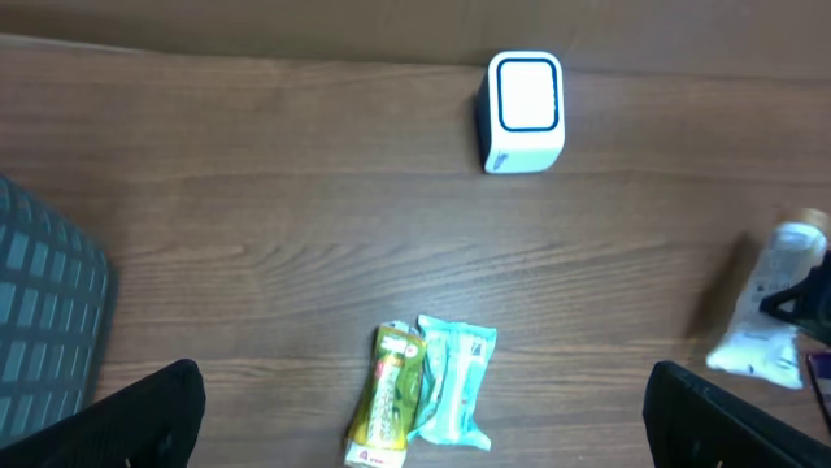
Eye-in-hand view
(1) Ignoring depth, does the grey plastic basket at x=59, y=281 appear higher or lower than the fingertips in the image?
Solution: The grey plastic basket at x=59, y=281 is higher in the image.
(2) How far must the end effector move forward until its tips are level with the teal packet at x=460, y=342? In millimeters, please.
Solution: 280 millimeters or so.
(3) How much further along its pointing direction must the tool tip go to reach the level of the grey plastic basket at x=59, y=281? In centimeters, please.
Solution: The grey plastic basket at x=59, y=281 is 21.1 centimeters ahead.
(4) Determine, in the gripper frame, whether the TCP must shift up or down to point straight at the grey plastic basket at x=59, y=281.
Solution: Move down.
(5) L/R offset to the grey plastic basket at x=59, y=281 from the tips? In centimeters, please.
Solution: That's 28.6 centimeters left.
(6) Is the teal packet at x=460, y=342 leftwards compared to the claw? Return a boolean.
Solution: false
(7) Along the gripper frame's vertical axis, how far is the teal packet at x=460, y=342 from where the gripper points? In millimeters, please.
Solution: It's 226 millimeters down in the gripper's frame.
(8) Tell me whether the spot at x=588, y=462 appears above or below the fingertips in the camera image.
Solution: The spot at x=588, y=462 appears below the fingertips in the camera image.
